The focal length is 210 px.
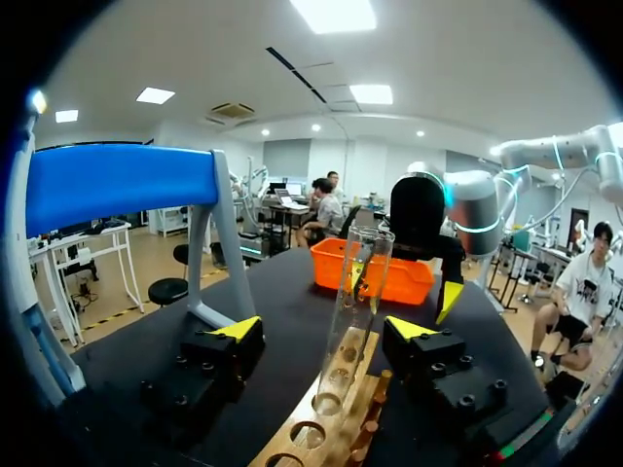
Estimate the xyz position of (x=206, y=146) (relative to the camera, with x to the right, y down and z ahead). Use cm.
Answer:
(-280.1, -237.0, 406.8)

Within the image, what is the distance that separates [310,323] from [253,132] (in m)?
5.661

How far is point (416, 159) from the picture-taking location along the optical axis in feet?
14.914

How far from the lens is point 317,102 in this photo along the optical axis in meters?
3.046

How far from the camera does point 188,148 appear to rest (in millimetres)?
3607

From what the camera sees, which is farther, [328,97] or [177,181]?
[328,97]

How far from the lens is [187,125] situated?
3.369m

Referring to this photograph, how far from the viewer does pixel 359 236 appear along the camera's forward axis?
0.271 ft

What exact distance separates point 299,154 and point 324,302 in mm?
5848

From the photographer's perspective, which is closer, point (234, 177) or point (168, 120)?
point (234, 177)

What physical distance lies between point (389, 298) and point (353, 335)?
386 millimetres

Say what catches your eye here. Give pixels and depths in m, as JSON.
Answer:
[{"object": "test tube", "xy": [350, 311], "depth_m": 0.090}]

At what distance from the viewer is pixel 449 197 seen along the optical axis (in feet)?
1.088

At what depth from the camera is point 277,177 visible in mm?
5908

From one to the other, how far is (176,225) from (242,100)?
281.7 cm

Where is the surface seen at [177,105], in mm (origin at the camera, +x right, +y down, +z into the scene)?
(-2635, -2526, 2434)

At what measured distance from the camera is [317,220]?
2382 mm

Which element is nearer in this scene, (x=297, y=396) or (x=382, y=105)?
(x=297, y=396)
